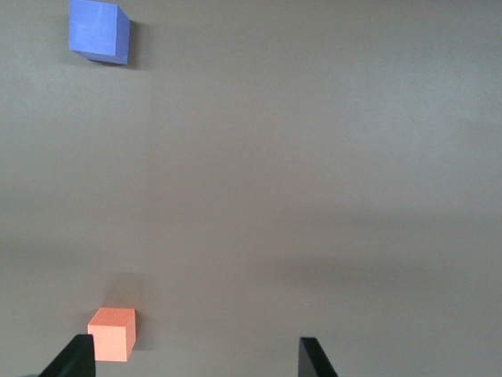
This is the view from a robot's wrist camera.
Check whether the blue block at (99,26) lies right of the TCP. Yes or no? No
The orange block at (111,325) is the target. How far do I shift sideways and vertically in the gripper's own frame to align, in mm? It's 161 millimetres to the left and 155 millimetres down.
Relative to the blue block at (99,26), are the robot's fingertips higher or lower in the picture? In the picture, the robot's fingertips appear lower than the blue block at (99,26).
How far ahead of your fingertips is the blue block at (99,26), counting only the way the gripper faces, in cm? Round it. About 31 centimetres, forward only.
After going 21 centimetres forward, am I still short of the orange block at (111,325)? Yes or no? Yes
